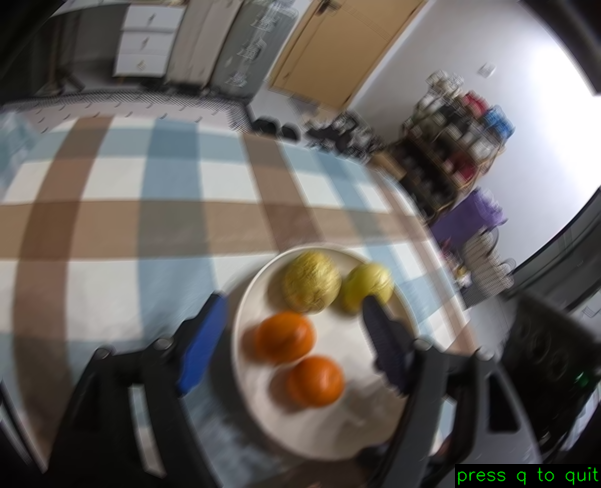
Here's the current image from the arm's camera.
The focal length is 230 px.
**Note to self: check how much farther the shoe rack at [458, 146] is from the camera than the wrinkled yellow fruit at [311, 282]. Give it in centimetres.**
My estimate is 100.4cm.

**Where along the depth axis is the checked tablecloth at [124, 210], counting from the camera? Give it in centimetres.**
Estimated at 16.8cm.

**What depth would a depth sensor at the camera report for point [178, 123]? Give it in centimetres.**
I'd estimate 26.7cm.

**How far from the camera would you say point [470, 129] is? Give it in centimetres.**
It's 104.8cm away.

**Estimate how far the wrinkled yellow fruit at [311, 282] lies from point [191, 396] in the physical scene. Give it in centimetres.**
I'd say 12.2cm.

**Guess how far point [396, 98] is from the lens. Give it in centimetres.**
Around 175.9cm.

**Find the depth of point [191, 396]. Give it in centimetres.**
The depth is 11.8cm.

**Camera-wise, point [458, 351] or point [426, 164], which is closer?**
The nearer one is point [458, 351].

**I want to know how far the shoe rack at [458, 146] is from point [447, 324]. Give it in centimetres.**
Roughly 142.0cm in a straight line.

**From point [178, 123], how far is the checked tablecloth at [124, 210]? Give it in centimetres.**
Around 16.8cm, point to point.

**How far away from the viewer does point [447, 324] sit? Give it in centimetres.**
Point [447, 324] sits about 29.7cm away.

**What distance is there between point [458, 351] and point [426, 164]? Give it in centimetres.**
About 155.1cm apart.

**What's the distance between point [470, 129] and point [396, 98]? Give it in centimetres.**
It comes to 95.6cm.

